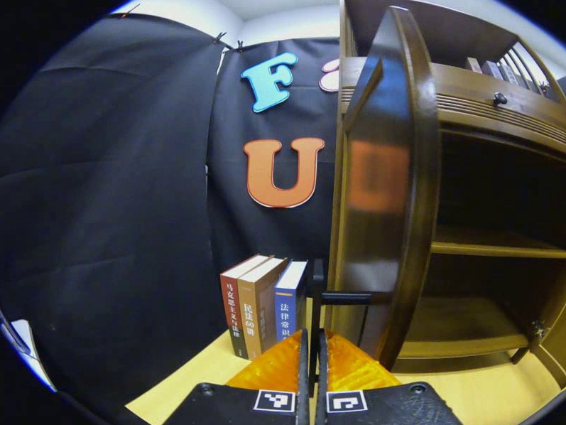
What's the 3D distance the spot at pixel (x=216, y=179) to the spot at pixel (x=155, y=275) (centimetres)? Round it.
46 cm
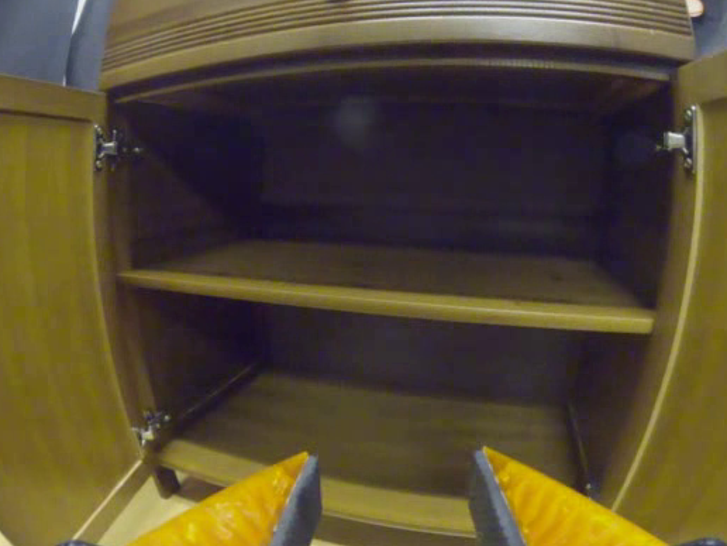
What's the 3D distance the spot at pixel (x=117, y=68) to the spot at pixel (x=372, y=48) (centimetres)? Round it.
27 cm
